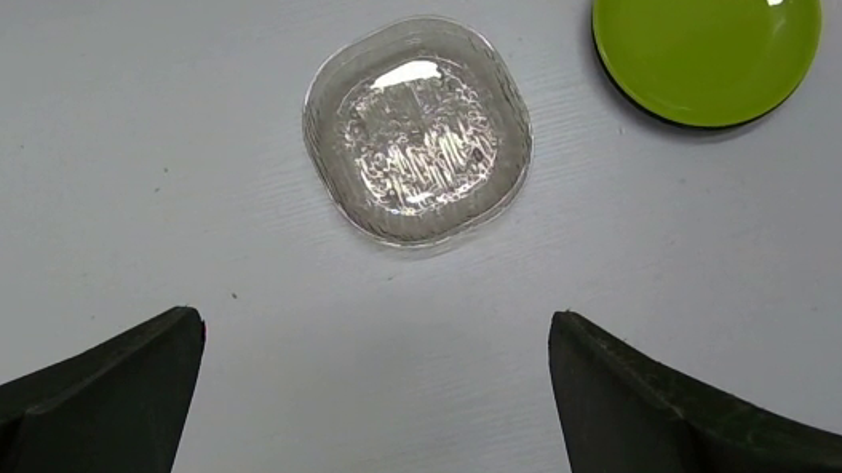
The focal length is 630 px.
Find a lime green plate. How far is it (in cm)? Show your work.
Position in the image: (705, 0)
Endpoints: (593, 18), (820, 18)
Span in the image = 820 - 593 = 227 px
Real span ≈ 15.1 cm
Distance from the camera = focal length × real span / span in the image = 630 × 15.1 / 227 = 41.9 cm
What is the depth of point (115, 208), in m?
0.451
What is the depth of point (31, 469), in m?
0.083
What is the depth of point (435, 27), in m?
0.450
